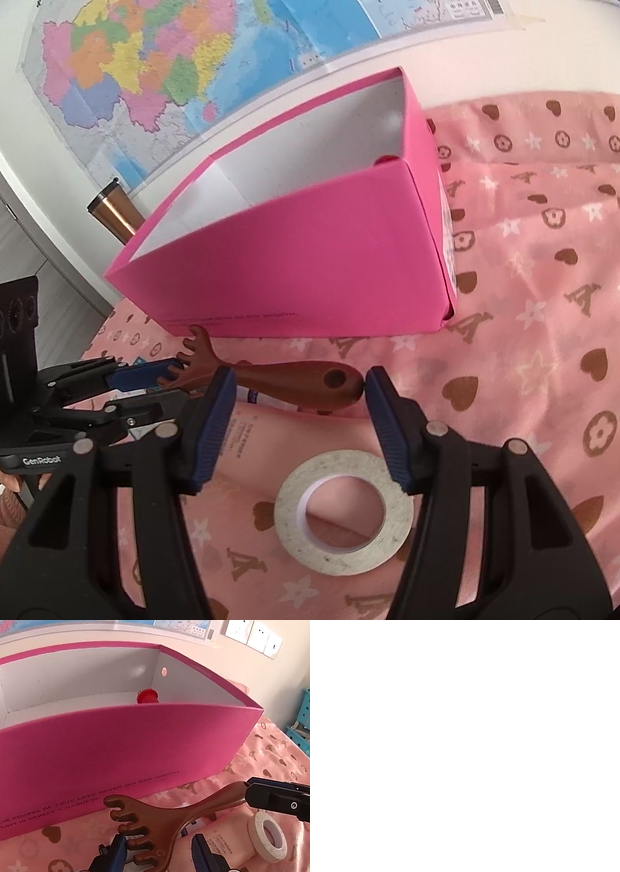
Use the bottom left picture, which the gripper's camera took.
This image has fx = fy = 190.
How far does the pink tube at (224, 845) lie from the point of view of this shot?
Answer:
The camera is 13.3 cm from the pink tube at (224, 845).
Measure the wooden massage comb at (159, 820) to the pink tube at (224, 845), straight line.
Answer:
6.3 cm
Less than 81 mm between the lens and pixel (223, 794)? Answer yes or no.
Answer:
no
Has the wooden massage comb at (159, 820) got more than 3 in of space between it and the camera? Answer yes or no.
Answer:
yes
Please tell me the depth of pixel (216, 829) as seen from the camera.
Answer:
Depth: 14.7 cm.
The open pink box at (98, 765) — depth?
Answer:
That's 12.7 cm.
